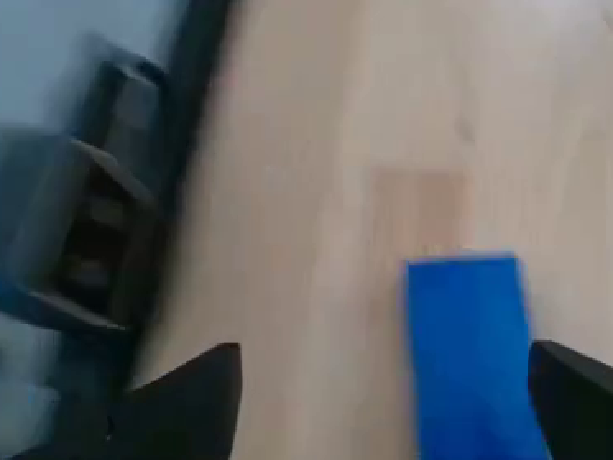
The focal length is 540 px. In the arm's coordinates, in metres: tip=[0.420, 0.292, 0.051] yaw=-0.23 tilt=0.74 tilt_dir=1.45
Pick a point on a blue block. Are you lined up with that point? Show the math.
Blue block: pixel (477, 363)
Going straight down, the gripper lands at: (395, 406)
Gap right in the image: about 0.024 m
Gap up in the image: about 0.010 m
Image right, in the arm's axes = (cos(yaw), sin(yaw)) = (cos(-0.23), sin(-0.23)) = (0.974, -0.228)
Image up, in the arm's axes = (-sin(yaw), cos(yaw)) = (0.228, 0.974)
Move = gap right * image right + gap up * image up = 0.024 * (0.974, -0.228) + 0.010 * (0.228, 0.974) = (0.026, 0.004) m
Goal = tip + move = (0.420, 0.292) + (0.026, 0.004) = (0.446, 0.296) m
Distance to move = sqrt(0.026^2 + 0.004^2) = 0.026 m
Lined up (within 0.02 m)? 0.026 >= 0.02, so no
